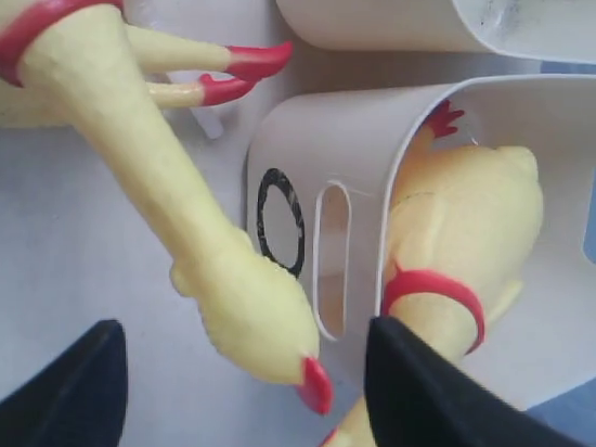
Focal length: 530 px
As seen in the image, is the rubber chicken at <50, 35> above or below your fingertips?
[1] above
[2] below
1
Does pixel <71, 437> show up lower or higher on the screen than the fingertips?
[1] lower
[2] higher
1
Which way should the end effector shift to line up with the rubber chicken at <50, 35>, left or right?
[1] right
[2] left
2
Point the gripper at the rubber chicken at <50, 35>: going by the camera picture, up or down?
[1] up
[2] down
1
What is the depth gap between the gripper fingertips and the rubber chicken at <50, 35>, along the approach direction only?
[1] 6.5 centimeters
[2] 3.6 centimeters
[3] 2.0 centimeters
1
